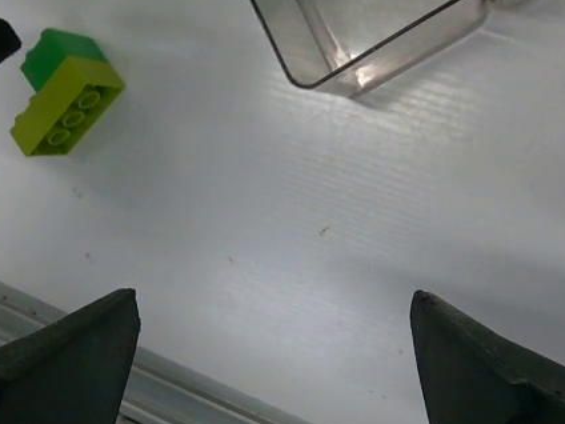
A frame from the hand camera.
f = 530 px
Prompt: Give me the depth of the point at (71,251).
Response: approximately 340 millimetres

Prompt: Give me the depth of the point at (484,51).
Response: approximately 230 millimetres

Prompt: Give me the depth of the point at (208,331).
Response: approximately 306 millimetres

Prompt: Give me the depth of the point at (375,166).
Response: approximately 255 millimetres

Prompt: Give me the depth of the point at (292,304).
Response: approximately 282 millimetres

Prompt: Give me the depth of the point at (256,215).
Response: approximately 284 millimetres

